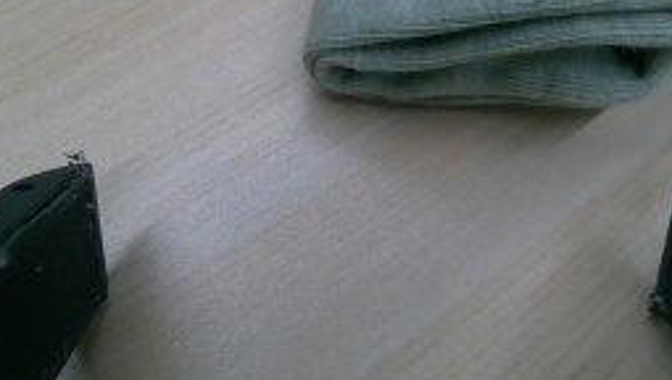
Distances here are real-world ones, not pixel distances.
Operator: Measure the straight-line distance from pixel (88,254) to pixel (183,127).
Robot: 3.6cm
Operator: How far does pixel (538,230) sit from pixel (151,257)?
Robot: 6.9cm
Operator: Guess how far pixel (607,352) is from the lens.
Robot: 9.5cm
